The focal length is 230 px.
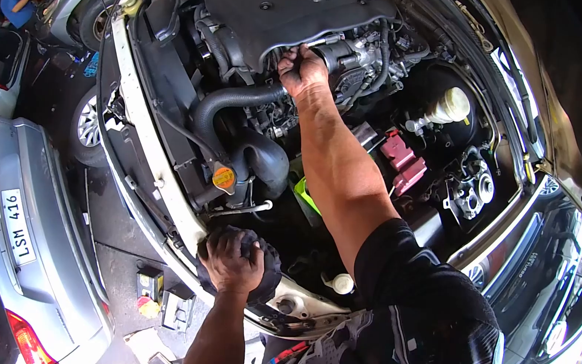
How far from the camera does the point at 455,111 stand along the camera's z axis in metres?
0.407

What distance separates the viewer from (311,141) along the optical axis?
13.58 inches

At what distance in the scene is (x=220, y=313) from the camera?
33.0 cm

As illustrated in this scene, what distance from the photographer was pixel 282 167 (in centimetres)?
52.1

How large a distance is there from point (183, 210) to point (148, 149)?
0.567 ft

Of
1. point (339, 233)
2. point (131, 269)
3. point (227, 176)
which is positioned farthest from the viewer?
point (131, 269)

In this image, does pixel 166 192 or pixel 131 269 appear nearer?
pixel 166 192

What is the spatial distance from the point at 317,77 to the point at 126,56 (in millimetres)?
561

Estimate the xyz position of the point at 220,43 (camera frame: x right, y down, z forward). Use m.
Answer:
(-0.154, -0.324, 0.440)

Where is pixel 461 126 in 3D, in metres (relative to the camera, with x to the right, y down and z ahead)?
(0.488, -0.164, 0.499)

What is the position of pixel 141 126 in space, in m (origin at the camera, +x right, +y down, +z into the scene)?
(-0.355, -0.140, 0.450)

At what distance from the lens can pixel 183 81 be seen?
1.503ft

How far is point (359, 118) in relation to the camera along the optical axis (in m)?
0.950

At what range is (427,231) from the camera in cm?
42.5

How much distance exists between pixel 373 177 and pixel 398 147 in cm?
18.1

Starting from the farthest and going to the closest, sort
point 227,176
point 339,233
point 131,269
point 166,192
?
1. point 131,269
2. point 166,192
3. point 227,176
4. point 339,233

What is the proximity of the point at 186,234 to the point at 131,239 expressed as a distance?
1.538m

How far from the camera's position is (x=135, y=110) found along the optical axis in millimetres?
453

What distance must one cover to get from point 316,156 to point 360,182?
0.074m

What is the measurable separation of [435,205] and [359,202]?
0.307 metres

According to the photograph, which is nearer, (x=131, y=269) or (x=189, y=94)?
(x=189, y=94)

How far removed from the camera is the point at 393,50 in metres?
0.456

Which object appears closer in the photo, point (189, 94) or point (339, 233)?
point (339, 233)
